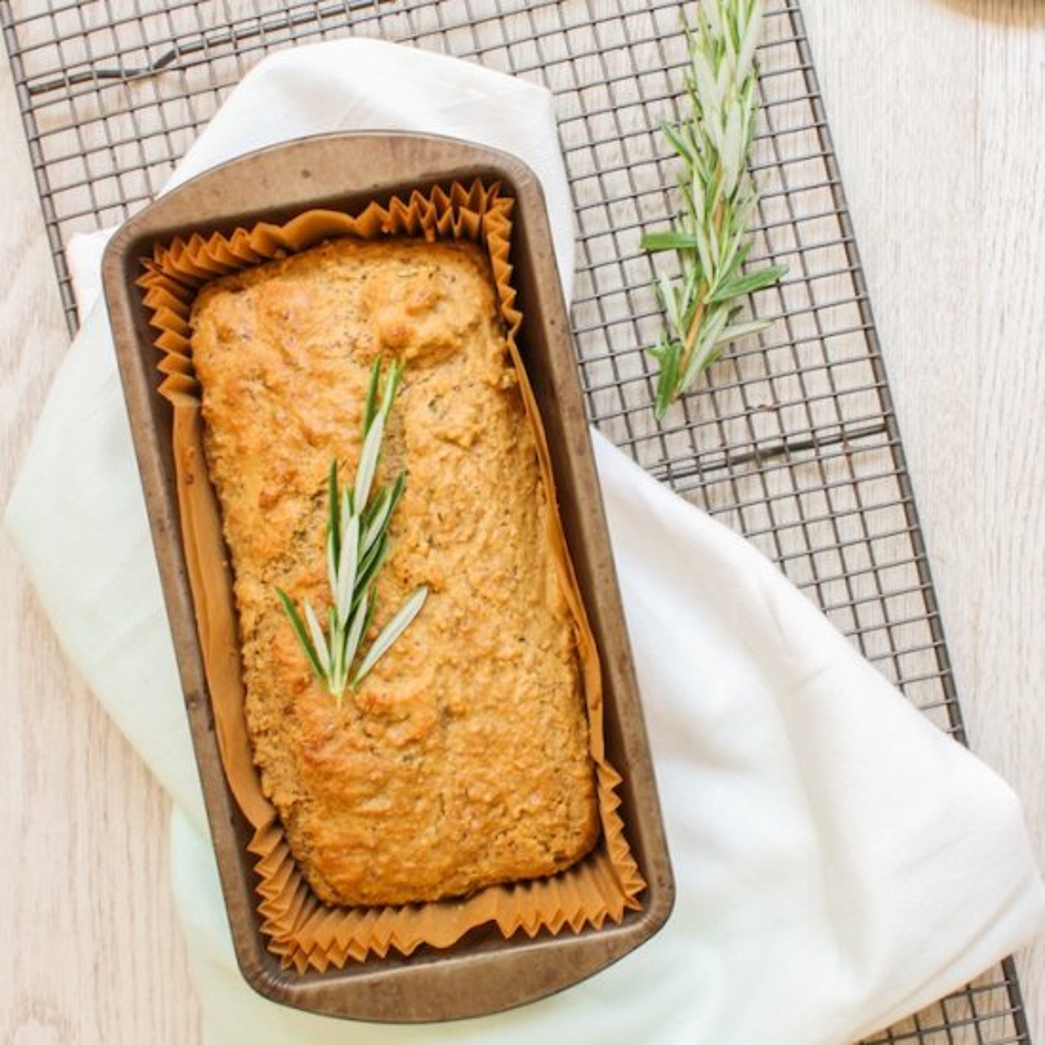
[request] Quick check: width of the brown parchment paper liner, in metres? A rough figure will do.
[reply] Around 0.11 m.
[request] Quick check: width of the baked loaf of bread, in metres? A rough figure will do.
[reply] Around 0.10 m.
[request] To pick up the rectangular baking pan at (582, 521), how wide is it across, in metres? A rough figure will do.
[reply] Around 0.13 m.
[request] What is the longest measurement of the brown parchment paper liner, in metres? A rough figure will do.
[reply] Around 0.22 m.
